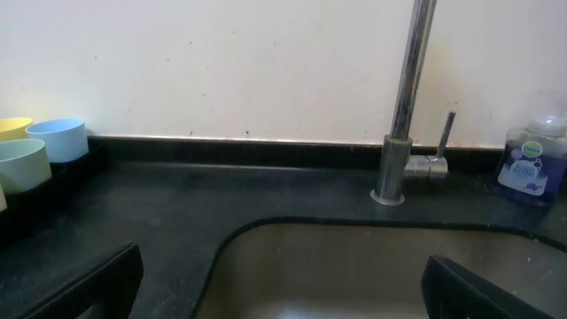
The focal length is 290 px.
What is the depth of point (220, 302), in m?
0.281
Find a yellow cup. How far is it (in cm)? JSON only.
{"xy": [14, 125], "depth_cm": 49.2}
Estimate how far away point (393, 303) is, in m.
0.290
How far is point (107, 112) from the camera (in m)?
0.512
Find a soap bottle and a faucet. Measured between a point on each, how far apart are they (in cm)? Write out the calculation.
Soap bottle: at (530, 171), depth ≈ 40.4 cm
Faucet: at (400, 165), depth ≈ 39.2 cm
Difference in the image plane ≈ 18.8 cm
Depth difference = 40.4 - 39.2 = 1.2 cm
Distance = sqrt(difference in the image plane^2 + depth difference^2) = sqrt(18.8^2 + 1.2^2) = 18.8 cm
